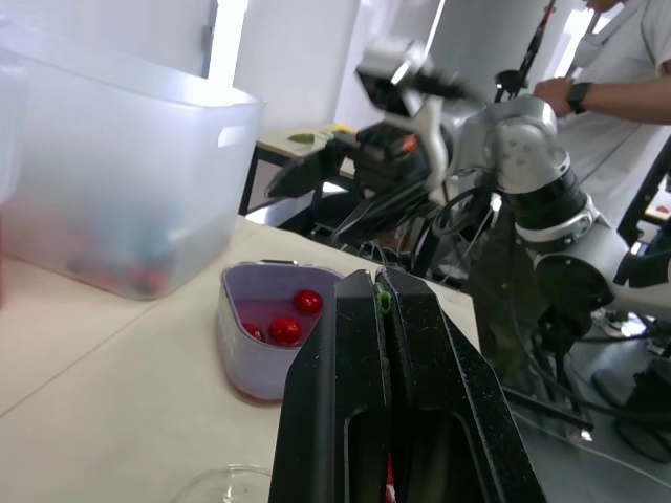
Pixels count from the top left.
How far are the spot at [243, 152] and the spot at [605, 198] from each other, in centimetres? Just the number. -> 92.5
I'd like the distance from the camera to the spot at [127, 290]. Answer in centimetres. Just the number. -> 44.9
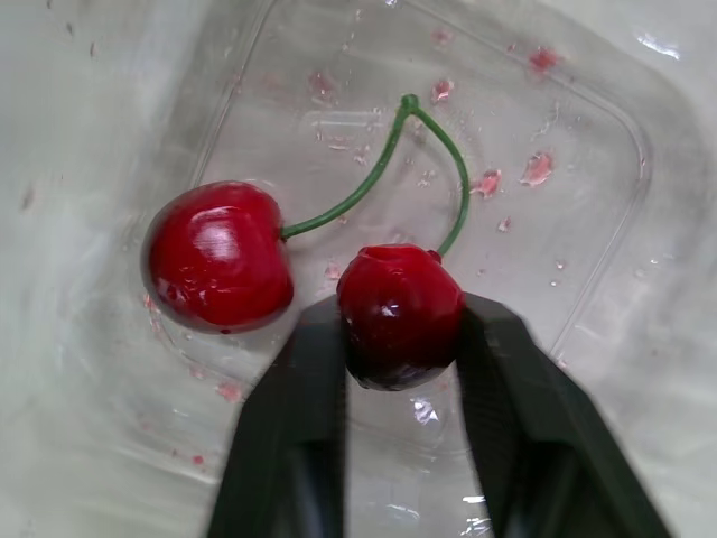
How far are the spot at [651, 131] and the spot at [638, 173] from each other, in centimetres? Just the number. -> 1.0
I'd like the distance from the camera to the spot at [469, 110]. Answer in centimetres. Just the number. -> 10.0
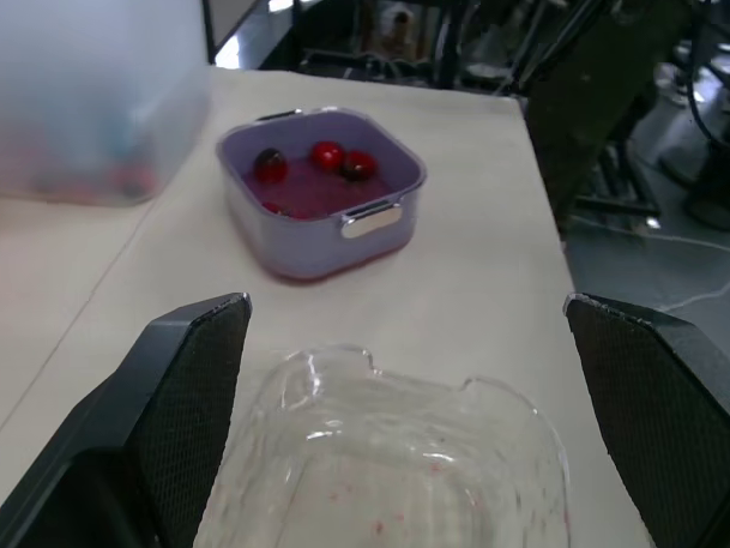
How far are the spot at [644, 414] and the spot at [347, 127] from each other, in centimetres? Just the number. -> 41.6
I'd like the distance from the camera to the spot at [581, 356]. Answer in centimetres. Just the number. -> 9.4
